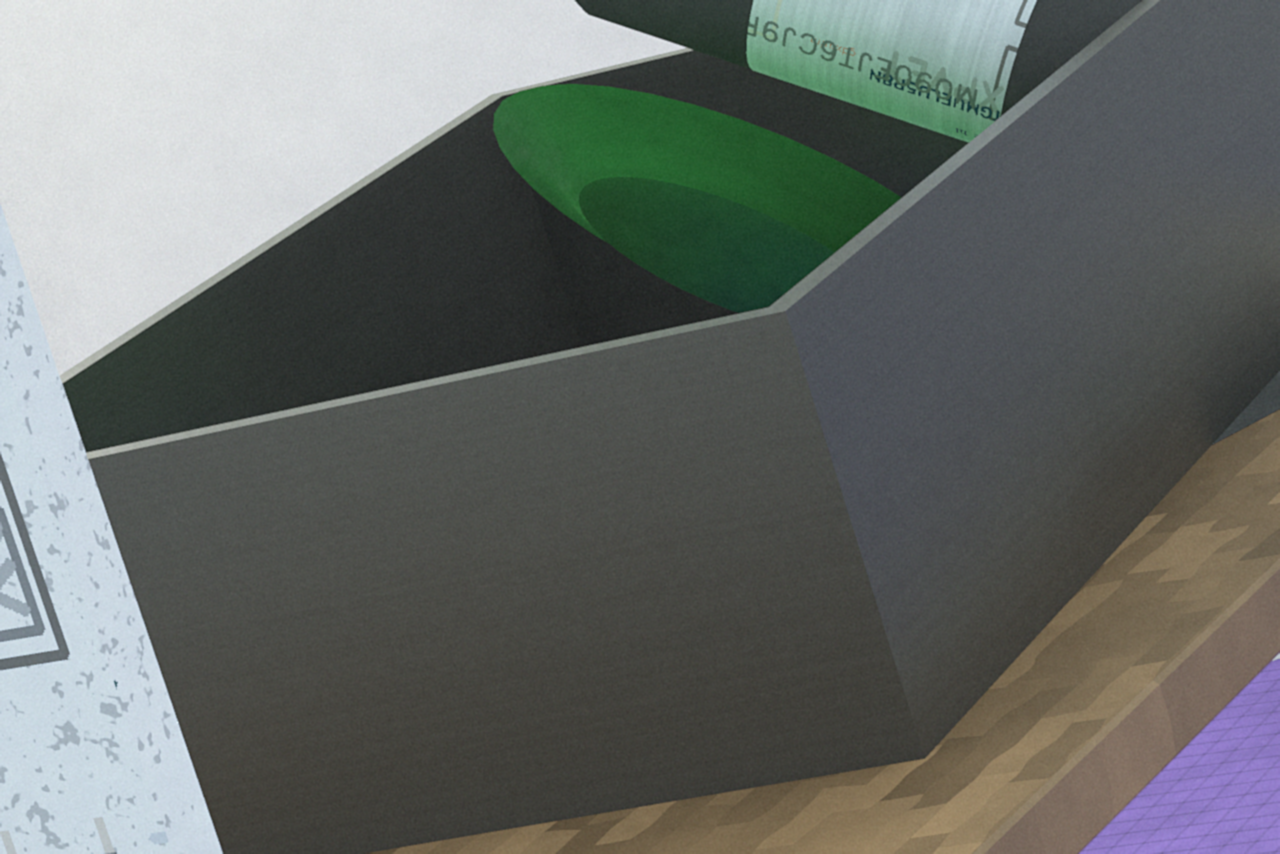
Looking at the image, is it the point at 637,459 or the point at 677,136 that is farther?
the point at 677,136

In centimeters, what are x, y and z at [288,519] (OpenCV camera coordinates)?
(-12.9, 3.4, 203.1)

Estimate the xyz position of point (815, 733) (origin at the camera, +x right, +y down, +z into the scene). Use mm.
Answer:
(63, 110, 1974)

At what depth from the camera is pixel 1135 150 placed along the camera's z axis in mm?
2248

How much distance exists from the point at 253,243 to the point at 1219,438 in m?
2.820

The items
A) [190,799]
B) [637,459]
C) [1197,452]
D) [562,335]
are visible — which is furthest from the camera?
[562,335]

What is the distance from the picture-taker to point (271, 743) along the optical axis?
206.5 centimetres

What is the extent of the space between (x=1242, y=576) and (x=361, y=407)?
33.8cm

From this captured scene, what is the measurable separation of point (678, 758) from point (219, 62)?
3.049 m

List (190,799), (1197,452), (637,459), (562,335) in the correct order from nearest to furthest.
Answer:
(190,799) < (637,459) < (1197,452) < (562,335)

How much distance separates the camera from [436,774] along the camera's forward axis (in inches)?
80.36

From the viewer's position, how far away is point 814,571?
6.407 feet

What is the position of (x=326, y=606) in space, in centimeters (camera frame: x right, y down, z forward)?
(-11.6, 6.6, 203.6)

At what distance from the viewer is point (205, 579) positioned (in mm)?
2053

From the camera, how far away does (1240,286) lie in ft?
7.633

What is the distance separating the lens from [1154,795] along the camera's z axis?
16.166ft

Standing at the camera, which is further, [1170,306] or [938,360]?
[1170,306]

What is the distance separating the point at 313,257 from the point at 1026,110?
0.404m

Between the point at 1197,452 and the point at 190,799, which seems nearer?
the point at 190,799

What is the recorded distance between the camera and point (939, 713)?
1978 millimetres

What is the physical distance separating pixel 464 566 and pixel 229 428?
0.103 metres

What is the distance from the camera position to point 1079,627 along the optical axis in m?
2.063

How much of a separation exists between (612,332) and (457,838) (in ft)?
2.024
